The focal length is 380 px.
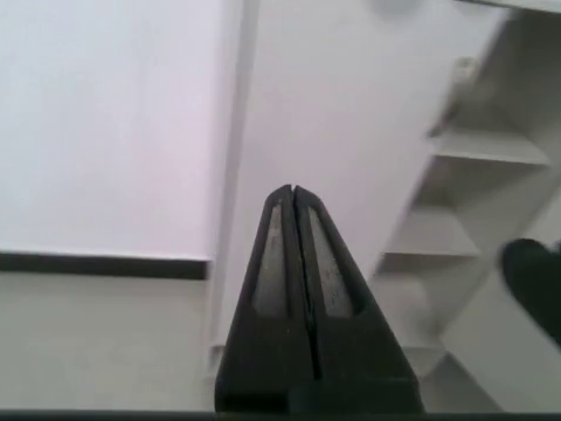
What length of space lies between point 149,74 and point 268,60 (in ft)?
1.12

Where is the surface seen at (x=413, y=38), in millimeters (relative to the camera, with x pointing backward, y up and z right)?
(-390, 173, 132)

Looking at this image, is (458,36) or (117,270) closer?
(458,36)

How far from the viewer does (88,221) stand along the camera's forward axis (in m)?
0.80

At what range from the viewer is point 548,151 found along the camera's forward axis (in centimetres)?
56.7

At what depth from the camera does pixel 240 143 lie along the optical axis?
1.416 ft

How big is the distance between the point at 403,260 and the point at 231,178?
0.60 m

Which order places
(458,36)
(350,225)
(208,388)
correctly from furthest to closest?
(208,388), (350,225), (458,36)

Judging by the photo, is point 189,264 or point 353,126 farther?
point 189,264

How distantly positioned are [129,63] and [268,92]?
347 millimetres

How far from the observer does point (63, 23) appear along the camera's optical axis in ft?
1.88

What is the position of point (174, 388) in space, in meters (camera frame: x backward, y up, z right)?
(-0.774, -0.370, -0.221)

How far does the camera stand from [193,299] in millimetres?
910

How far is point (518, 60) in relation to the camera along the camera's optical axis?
0.64m

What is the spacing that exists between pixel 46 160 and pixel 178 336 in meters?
0.46

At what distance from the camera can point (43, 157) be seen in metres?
0.69

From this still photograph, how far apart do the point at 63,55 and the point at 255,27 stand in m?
0.42

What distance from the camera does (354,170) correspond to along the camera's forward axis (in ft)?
1.58

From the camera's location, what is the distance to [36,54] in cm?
59.3

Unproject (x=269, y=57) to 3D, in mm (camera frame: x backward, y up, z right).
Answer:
(-378, 151, -12)

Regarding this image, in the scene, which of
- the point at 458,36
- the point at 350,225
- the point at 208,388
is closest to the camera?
the point at 458,36

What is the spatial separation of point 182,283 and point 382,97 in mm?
685

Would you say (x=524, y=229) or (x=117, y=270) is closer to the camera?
(x=524, y=229)
